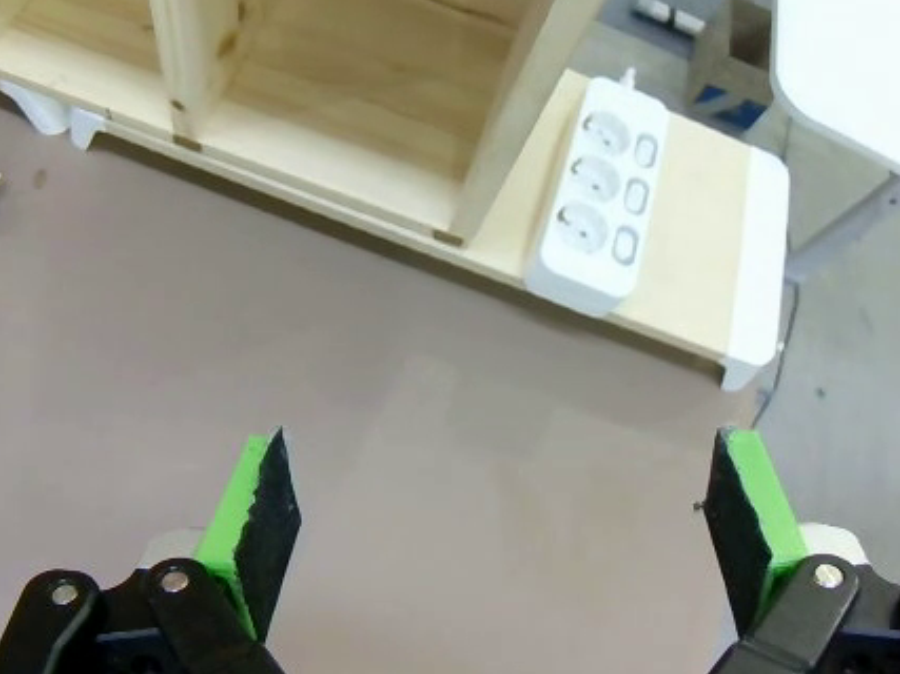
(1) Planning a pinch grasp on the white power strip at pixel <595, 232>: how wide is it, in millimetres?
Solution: roughly 69 millimetres
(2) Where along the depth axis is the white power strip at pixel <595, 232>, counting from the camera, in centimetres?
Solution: roughly 50.2 centimetres
